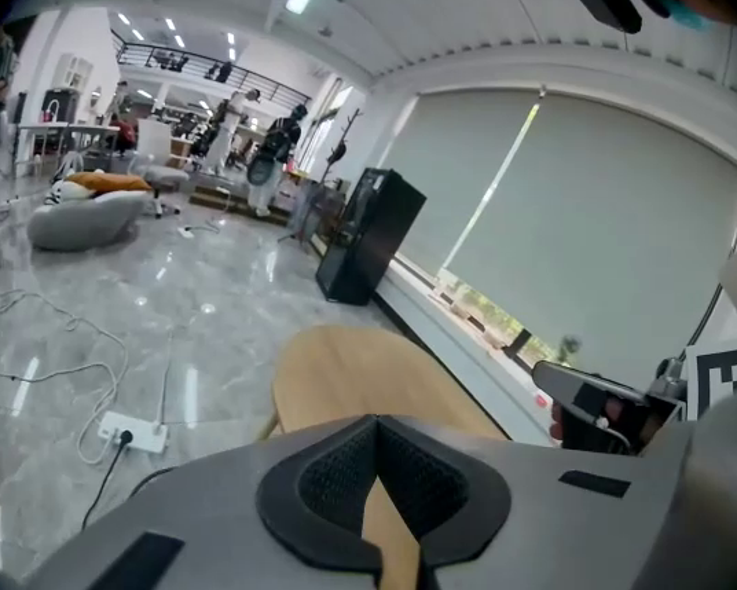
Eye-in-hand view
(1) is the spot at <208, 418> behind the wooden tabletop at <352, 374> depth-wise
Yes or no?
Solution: yes
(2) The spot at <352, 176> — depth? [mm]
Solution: 2707 mm
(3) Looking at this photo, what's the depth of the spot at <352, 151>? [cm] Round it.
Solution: 281 cm
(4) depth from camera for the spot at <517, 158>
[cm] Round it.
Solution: 128 cm
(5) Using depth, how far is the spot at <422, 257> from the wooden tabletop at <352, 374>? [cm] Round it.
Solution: 166 cm
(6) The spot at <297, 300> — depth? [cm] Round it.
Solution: 141 cm
